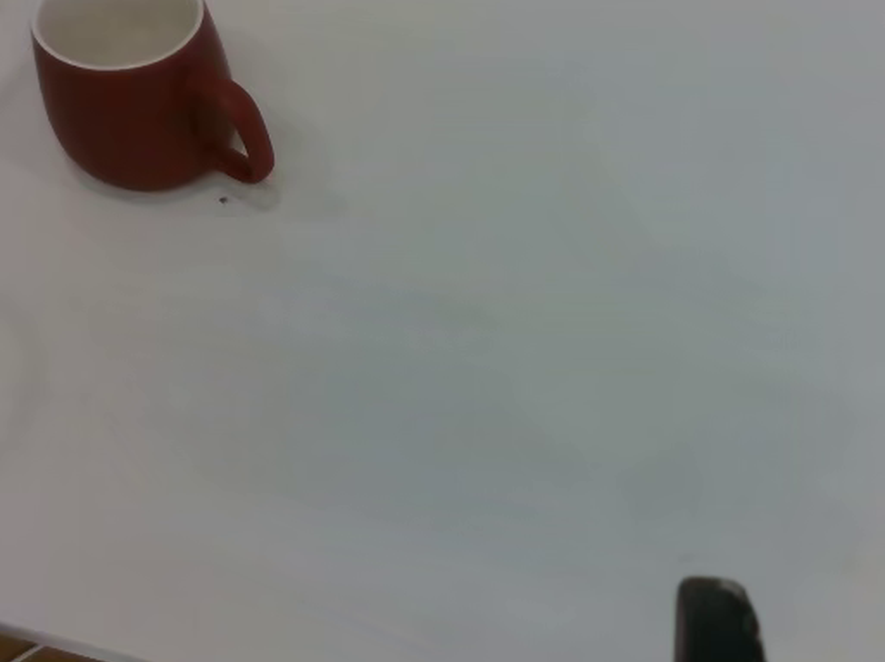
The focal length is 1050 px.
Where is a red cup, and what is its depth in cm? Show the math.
Position in the image: (123, 106)
Opposite edges: (56, 132), (223, 49)
Span in pixels = sqrt((223 - 56)^2 + (132 - 49)^2) = 186 px
Actual span ≈ 9.4 cm
Distance = focal length * actual span / span in pixels = 1050 * 9.4 / 186 = 53.1 cm
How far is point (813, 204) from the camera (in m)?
0.606
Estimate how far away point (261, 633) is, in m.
0.455
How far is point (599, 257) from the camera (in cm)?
57.3
